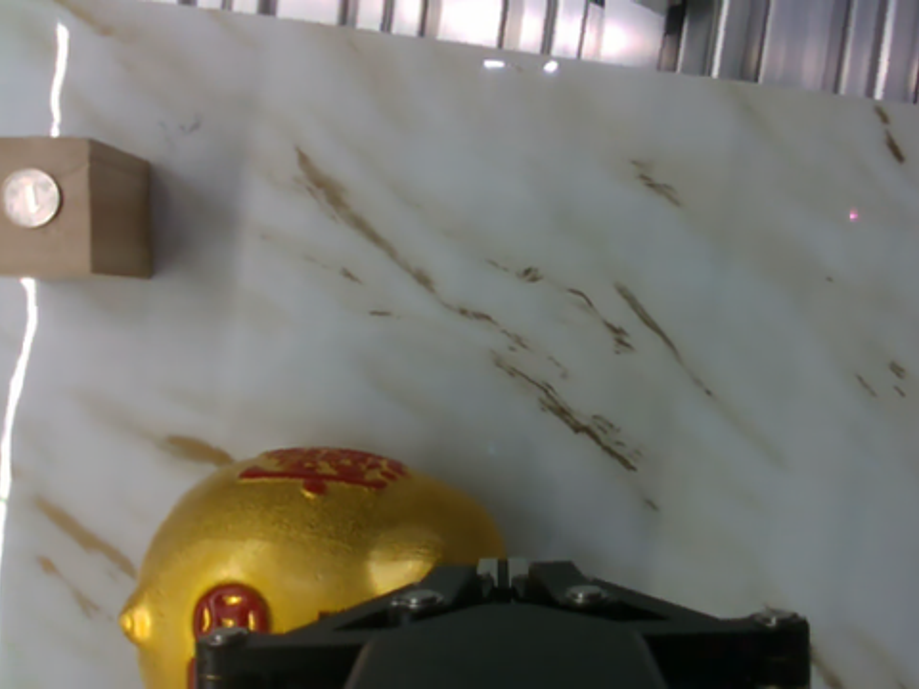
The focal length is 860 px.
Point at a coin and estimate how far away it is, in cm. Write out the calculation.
Location: (29, 188)
Edges: (2, 198), (60, 198)
Apparent size = 60 - 2 = 58 px
True size: about 2.5 cm
Distance from the camera = focal length * true size / apparent size = 860 * 2.5 / 58 = 37.1 cm
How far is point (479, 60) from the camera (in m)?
0.427
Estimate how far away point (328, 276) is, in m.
0.431
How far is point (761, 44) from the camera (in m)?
0.427
